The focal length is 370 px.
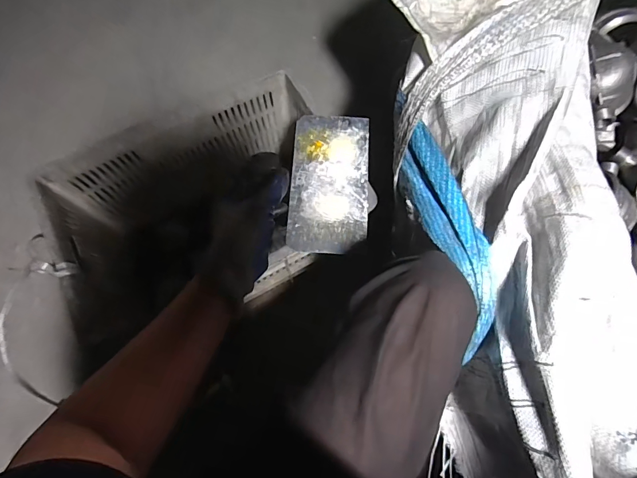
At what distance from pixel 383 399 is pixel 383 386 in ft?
0.04

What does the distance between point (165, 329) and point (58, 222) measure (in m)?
0.37

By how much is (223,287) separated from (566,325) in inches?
11.74

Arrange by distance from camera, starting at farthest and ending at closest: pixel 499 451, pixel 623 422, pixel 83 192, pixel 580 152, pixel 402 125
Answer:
pixel 83 192, pixel 499 451, pixel 402 125, pixel 580 152, pixel 623 422

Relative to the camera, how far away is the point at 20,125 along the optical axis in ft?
2.99

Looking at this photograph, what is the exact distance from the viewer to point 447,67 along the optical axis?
42.4 cm

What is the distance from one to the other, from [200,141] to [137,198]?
0.617 feet

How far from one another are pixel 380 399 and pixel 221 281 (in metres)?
0.18

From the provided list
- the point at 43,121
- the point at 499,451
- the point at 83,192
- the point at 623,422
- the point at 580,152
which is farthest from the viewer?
the point at 43,121

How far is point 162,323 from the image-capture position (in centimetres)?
32.1

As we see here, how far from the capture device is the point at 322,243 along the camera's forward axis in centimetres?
54.3

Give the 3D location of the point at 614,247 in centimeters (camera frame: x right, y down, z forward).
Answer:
(25.5, 0.7, 31.9)

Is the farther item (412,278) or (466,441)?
(466,441)

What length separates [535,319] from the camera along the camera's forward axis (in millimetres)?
328

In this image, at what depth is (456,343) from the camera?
34.4 centimetres

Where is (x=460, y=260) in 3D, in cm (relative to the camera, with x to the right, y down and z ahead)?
(14.0, 2.1, 36.3)

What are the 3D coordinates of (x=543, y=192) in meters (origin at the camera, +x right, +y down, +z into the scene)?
(0.219, -0.045, 0.360)

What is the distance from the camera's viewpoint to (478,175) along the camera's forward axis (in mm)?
412

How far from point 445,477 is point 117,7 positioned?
1259 millimetres

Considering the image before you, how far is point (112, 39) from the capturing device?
35.51 inches

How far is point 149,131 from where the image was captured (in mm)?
616

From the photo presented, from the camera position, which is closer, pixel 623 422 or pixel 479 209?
pixel 623 422

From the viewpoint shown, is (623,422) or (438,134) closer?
(623,422)
